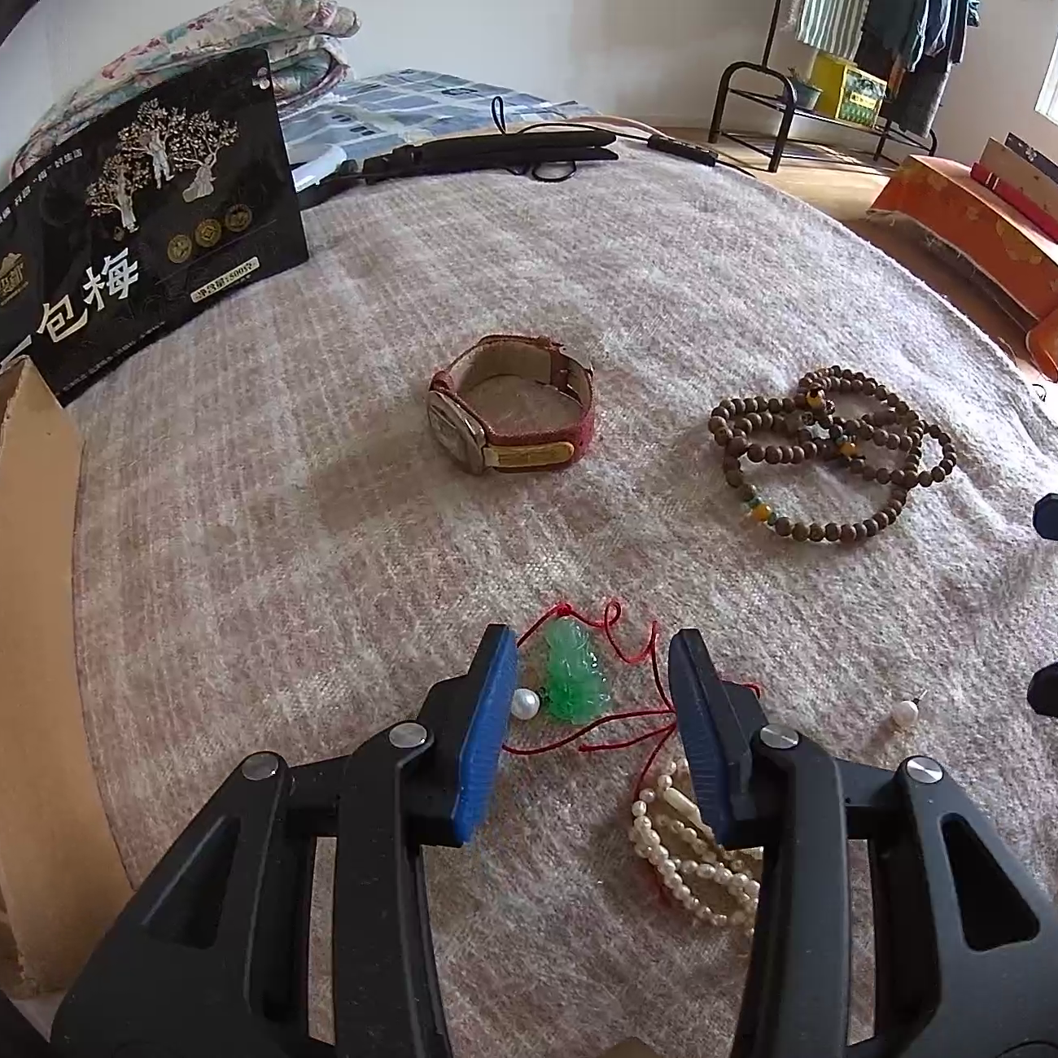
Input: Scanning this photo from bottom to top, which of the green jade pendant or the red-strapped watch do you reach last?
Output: the red-strapped watch
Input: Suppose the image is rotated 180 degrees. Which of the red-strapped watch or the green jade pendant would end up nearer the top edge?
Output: the green jade pendant
